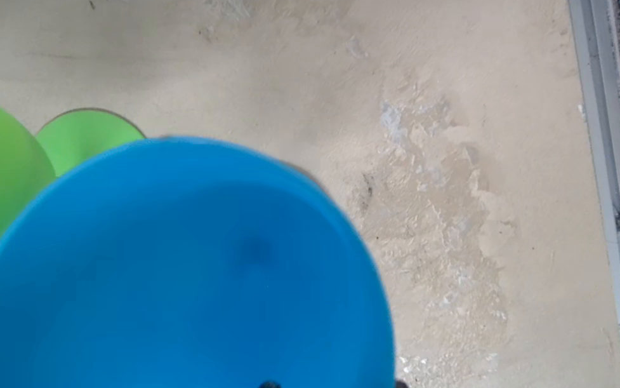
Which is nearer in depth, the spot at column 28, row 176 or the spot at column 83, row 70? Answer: the spot at column 28, row 176
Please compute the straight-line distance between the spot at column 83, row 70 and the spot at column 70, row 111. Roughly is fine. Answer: approximately 1 inch
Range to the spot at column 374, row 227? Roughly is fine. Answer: approximately 10 inches
